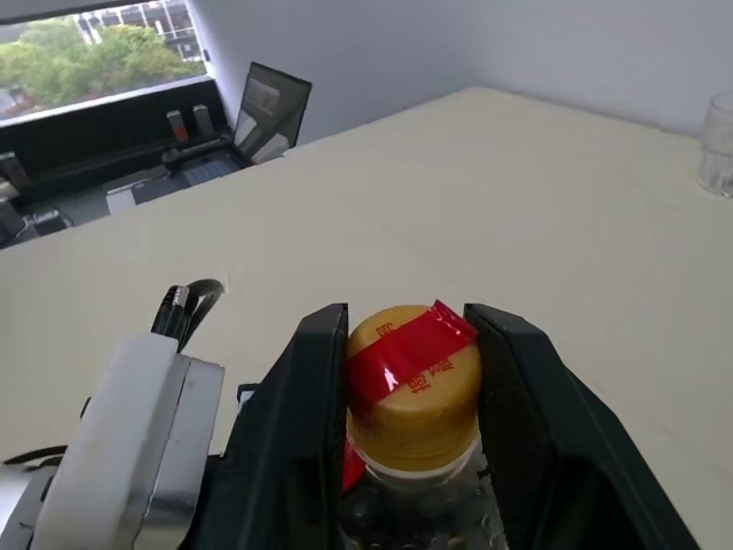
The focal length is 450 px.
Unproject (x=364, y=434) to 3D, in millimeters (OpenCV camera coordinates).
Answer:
(1, 30, 84)

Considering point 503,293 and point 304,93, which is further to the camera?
point 304,93

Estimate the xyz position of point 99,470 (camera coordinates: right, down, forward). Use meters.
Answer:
(-0.045, 0.034, 0.077)

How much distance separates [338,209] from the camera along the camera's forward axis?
0.50 metres

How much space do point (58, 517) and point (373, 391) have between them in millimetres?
55

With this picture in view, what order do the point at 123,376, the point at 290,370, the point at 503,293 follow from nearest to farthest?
the point at 290,370, the point at 123,376, the point at 503,293

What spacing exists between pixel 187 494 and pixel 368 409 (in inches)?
1.46

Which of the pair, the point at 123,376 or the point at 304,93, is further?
the point at 304,93

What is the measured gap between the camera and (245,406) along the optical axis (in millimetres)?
68

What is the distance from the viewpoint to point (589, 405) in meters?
0.07

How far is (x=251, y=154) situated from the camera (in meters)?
0.95

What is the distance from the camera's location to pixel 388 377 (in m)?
0.08

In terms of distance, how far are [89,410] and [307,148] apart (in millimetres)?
623

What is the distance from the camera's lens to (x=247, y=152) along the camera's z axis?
0.96m

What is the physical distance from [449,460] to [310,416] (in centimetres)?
3.6

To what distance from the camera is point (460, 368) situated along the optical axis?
0.08m

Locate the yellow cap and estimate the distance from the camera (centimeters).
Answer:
(412, 367), 8.1 centimeters

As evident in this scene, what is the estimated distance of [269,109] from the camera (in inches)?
35.48
